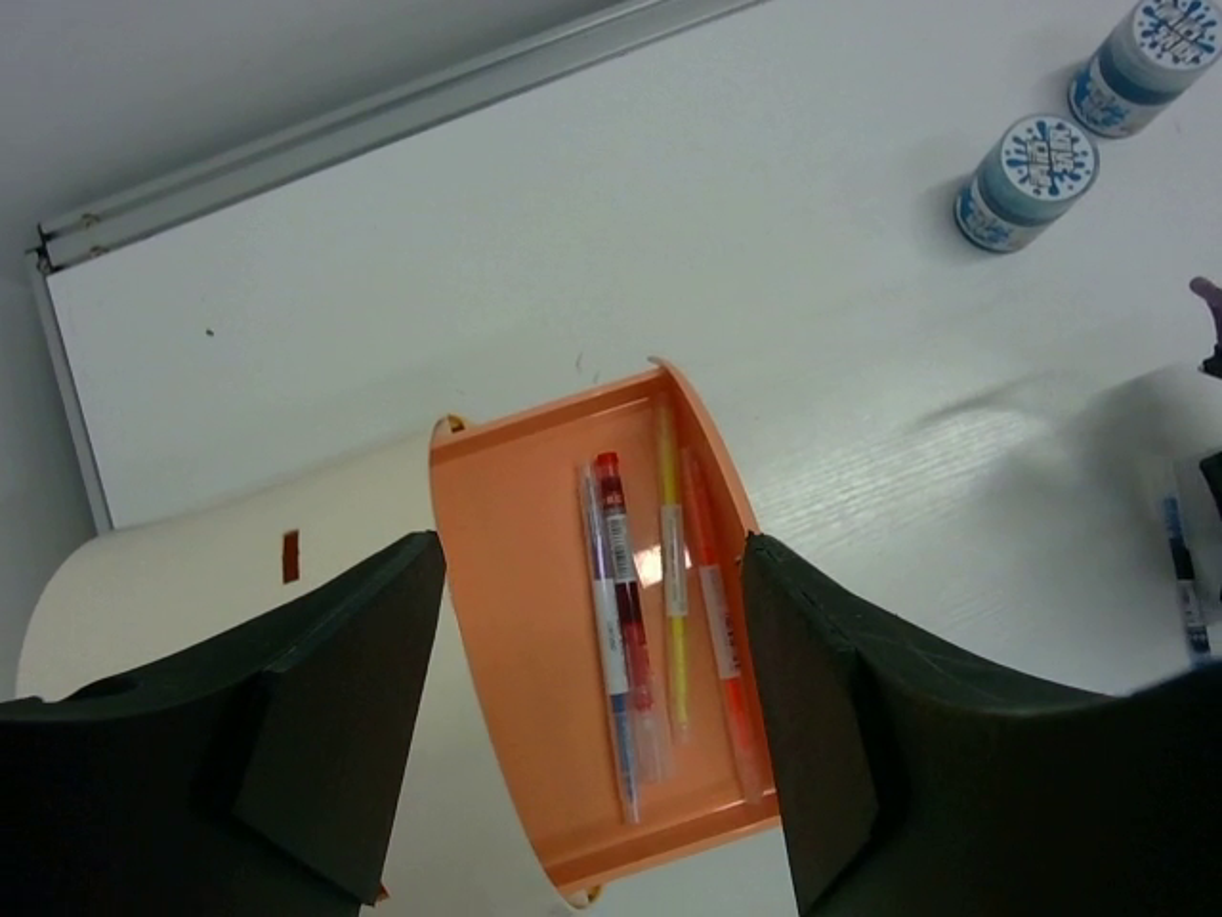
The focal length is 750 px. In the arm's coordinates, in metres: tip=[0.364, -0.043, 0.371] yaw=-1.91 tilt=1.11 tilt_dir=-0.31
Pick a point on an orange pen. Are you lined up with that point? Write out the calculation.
Orange pen: at (701, 543)
Spot straight below the gripper: (625, 600)
Error right in the picture ~ 0.034 m
Error up in the picture ~ 0.024 m
Picture right, in the arm's axes = (cos(yaw), sin(yaw)) = (cos(-1.91), sin(-1.91)) = (-0.333, -0.943)
Picture up, in the arm's axes = (-sin(yaw), cos(yaw)) = (0.943, -0.333)
Move = error right * picture right + error up * picture up = 0.034 * (-0.333, -0.943) + 0.024 * (0.943, -0.333) = (0.011, -0.040) m
Goal = tip + move = (0.364, -0.043) + (0.011, -0.040) = (0.375, -0.083) m
Length of the move = sqrt(0.011**2 + (-0.040)**2) = 0.041 m
Lined up (within 0.02 m)? 0.041 >= 0.02, so no
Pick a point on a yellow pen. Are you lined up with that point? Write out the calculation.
Yellow pen: at (669, 449)
Spot straight below the gripper: (625, 600)
Error right in the picture ~ 0.020 m
Error up in the picture ~ 0.066 m
Picture right, in the arm's axes = (cos(yaw), sin(yaw)) = (cos(-1.91), sin(-1.91)) = (-0.333, -0.943)
Picture up, in the arm's axes = (-sin(yaw), cos(yaw)) = (0.943, -0.333)
Move = error right * picture right + error up * picture up = 0.020 * (-0.333, -0.943) + 0.066 * (0.943, -0.333) = (0.056, -0.041) m
Goal = tip + move = (0.364, -0.043) + (0.056, -0.041) = (0.420, -0.084) m
Length of the move = sqrt(0.056**2 + (-0.041)**2) = 0.069 m
Lined up (within 0.02 m)? 0.069 >= 0.02, so no
